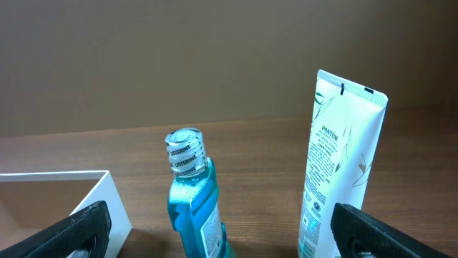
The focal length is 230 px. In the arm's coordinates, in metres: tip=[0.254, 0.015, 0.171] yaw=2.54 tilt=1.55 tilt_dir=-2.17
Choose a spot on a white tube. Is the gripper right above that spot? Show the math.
White tube: pixel (351, 106)
Spot straight below the gripper: below the image
Offset right in the image ≈ 0.083 m
Offset up in the image ≈ 0.074 m
Image right, in the arm's axes = (cos(yaw), sin(yaw)) = (cos(2.54), sin(2.54)) = (-0.824, 0.566)
Image up, in the arm's axes = (-sin(yaw), cos(yaw)) = (-0.566, -0.824)
Move = offset right · image right + offset up · image up = 0.083 · (-0.824, 0.566) + 0.074 · (-0.566, -0.824) = (-0.110, -0.014) m
New position = tip + move = (0.254, 0.015) + (-0.110, -0.014) = (0.144, 0.001) m
Length of the move = √((-0.110)² + (-0.014)²) = 0.111 m
Lined up (within 0.02 m)? 0.111 ≥ 0.02, so no
